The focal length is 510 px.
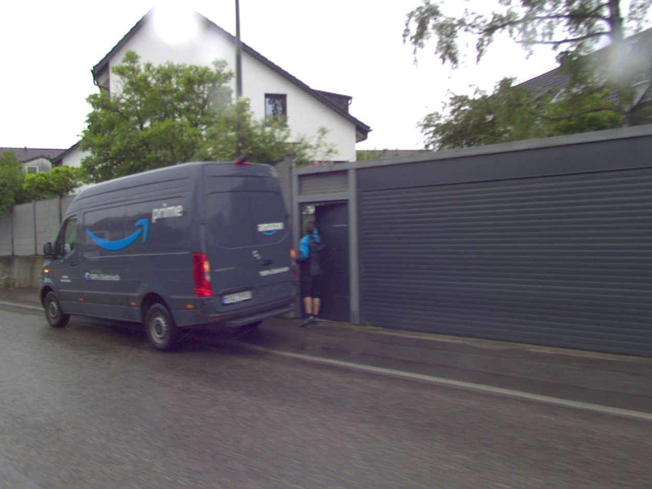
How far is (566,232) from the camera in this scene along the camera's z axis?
22.9ft

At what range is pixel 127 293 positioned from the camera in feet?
25.2

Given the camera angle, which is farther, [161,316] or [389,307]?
[389,307]

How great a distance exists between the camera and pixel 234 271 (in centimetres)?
698

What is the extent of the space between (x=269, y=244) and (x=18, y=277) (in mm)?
13624

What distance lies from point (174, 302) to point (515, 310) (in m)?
4.69

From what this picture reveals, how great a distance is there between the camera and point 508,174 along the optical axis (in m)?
7.35

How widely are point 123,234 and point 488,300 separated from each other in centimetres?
547

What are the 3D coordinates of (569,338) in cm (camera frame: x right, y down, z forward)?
(310, 117, 693)

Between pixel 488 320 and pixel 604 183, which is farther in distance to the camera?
pixel 488 320

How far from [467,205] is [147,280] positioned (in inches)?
189

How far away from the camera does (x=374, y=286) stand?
340 inches

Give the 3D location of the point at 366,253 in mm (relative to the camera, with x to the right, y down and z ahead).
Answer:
(668, 148, 8733)

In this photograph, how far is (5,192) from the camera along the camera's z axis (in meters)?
17.3

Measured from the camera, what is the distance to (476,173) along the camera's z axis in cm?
754

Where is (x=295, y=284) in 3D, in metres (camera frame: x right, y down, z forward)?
(-0.49, 0.60, 7.99)

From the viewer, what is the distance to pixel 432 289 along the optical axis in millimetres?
8050

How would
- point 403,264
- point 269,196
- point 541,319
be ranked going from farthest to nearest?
1. point 403,264
2. point 269,196
3. point 541,319

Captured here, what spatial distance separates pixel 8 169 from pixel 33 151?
32396mm

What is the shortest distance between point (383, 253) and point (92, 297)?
16.1 feet

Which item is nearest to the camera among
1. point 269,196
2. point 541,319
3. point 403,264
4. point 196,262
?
point 196,262

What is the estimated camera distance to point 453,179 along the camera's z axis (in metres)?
7.82
